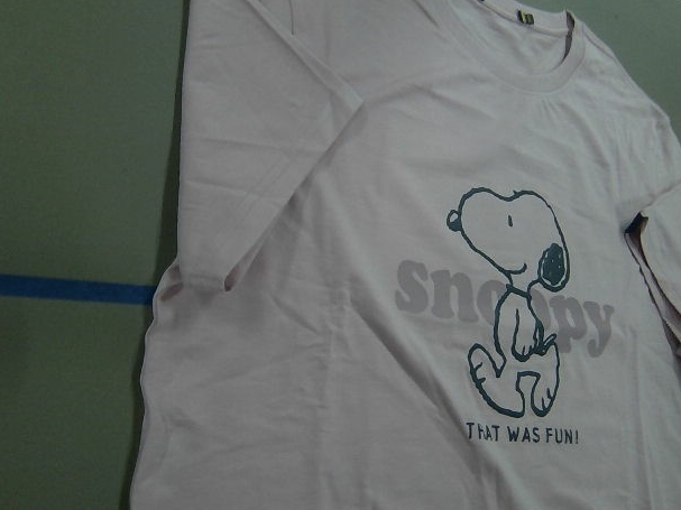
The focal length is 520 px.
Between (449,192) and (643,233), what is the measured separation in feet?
0.696

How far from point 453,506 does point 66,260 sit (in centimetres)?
26.1

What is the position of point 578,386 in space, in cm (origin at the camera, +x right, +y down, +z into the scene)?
(17.9, 9.9, 39.4)

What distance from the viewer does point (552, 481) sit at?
14.19 inches

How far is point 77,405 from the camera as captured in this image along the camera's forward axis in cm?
24.0

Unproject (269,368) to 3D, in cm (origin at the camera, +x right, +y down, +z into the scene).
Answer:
(-3.9, 6.2, 28.4)

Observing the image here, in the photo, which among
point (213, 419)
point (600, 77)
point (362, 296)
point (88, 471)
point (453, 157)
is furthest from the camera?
point (600, 77)

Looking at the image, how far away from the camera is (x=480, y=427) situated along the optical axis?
0.340 metres

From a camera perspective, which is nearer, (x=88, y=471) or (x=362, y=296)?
(x=88, y=471)

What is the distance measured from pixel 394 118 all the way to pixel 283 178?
103 millimetres

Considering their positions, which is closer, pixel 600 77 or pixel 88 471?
pixel 88 471

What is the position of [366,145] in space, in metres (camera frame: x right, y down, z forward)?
(0.017, -0.074, 0.351)

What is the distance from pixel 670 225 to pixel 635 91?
142mm

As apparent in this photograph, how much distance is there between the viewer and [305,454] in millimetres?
283

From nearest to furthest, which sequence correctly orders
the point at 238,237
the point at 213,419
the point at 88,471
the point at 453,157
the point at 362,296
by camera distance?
the point at 88,471 < the point at 213,419 < the point at 238,237 < the point at 362,296 < the point at 453,157

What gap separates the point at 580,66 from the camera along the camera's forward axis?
19.19 inches

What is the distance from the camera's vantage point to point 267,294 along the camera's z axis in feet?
0.963

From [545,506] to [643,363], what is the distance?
16.1cm

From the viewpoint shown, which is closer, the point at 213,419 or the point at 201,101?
the point at 213,419

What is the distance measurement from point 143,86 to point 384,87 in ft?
0.538

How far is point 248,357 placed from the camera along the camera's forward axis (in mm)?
280

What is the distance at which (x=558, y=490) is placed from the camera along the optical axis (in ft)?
1.184

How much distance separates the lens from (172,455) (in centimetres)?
25.2
